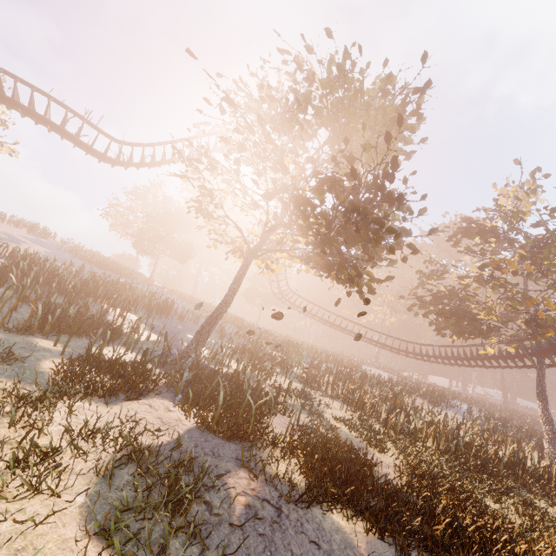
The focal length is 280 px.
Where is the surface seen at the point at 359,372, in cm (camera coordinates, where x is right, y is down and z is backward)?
(804, 933, -2753)

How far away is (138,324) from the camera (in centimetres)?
1239

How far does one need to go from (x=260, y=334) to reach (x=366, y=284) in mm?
12575

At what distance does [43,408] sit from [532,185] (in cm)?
3264

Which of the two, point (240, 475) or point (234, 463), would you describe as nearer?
point (240, 475)

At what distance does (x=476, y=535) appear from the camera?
18.5 feet

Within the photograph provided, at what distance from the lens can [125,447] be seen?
488 cm

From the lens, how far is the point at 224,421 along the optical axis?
762cm

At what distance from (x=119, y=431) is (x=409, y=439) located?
12574 millimetres

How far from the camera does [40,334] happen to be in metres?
8.85

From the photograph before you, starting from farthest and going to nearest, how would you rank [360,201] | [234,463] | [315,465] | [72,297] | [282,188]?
[72,297], [282,188], [360,201], [315,465], [234,463]

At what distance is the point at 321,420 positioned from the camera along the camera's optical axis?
10078 millimetres

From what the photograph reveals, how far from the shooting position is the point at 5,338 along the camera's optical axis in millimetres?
7699

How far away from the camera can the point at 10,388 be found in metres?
5.37

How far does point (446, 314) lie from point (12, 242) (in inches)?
1349

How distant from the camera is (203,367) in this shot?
1101 cm

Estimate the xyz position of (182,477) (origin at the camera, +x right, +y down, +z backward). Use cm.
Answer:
(-158, 328, -457)

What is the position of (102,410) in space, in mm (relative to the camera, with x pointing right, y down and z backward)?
(-3799, 2861, -6004)

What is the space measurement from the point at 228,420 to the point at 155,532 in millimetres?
3433

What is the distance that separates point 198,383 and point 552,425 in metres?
24.2

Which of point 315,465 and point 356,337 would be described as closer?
point 315,465

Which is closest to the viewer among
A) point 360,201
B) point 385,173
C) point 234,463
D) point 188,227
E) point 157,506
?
point 157,506

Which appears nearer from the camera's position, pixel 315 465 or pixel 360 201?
pixel 315 465
